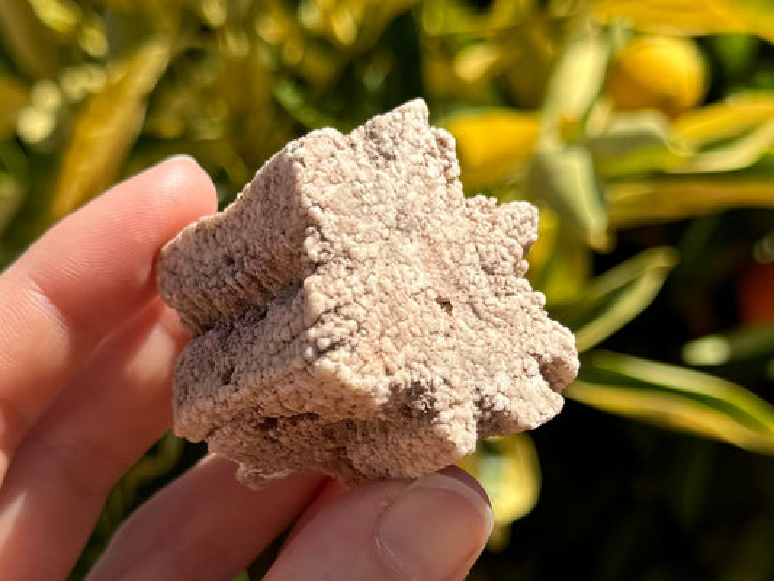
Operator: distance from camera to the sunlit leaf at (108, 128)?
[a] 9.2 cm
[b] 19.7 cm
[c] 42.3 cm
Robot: c
